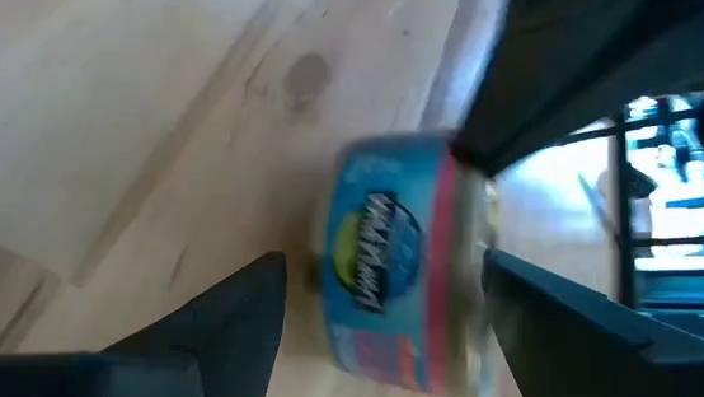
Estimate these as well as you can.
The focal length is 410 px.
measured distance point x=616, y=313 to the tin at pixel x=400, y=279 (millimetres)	46
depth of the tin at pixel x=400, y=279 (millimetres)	102
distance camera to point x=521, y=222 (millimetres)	305
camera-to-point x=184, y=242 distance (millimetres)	116
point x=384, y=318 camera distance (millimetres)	105
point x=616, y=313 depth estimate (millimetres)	70
